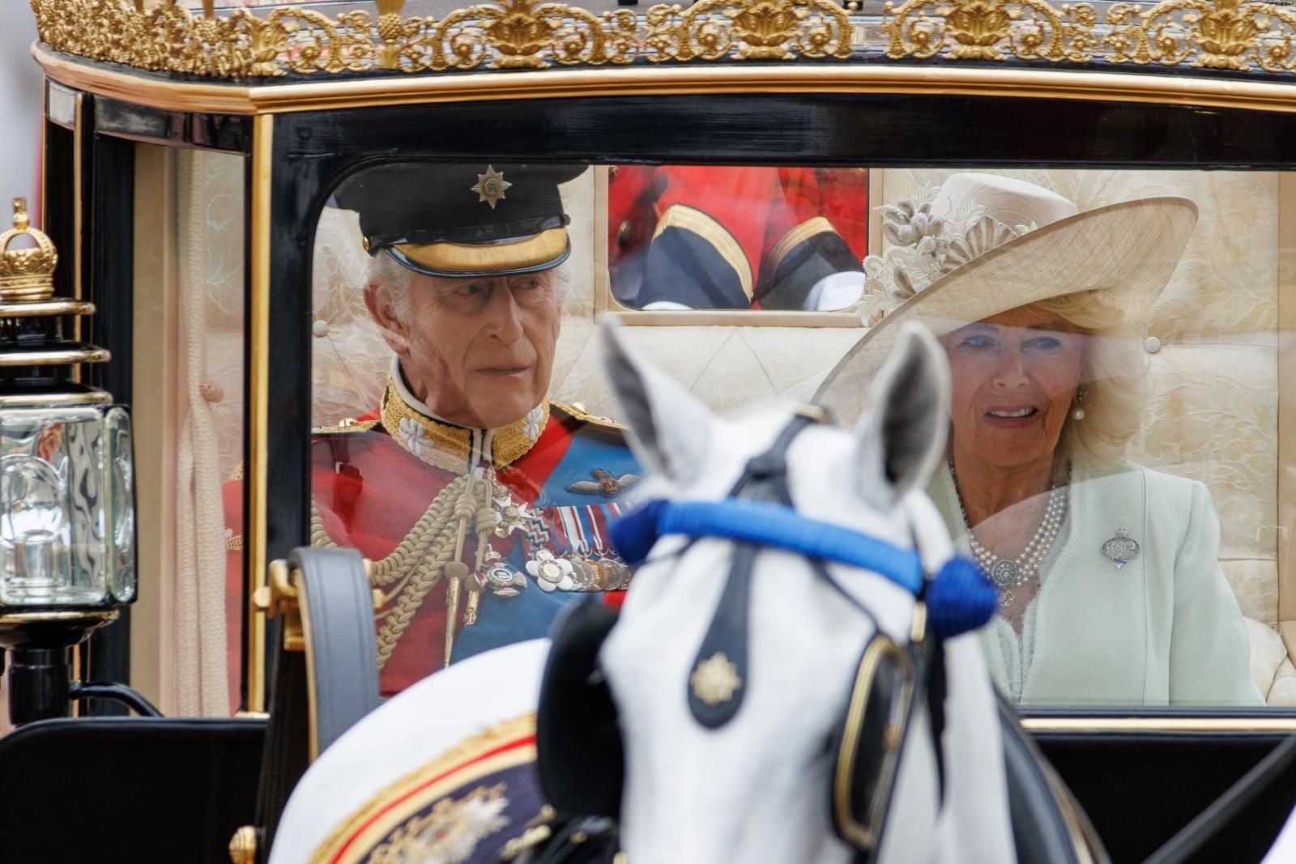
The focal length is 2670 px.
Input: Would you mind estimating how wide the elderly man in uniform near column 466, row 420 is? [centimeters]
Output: 50.0cm
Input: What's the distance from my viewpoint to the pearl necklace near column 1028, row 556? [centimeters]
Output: 272.0cm
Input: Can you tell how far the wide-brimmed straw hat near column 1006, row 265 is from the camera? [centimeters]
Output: 272.4cm
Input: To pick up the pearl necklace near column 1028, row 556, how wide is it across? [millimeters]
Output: 138mm
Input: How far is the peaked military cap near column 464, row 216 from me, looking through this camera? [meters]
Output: 2.730m
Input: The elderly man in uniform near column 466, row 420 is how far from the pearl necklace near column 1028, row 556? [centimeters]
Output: 59.1cm
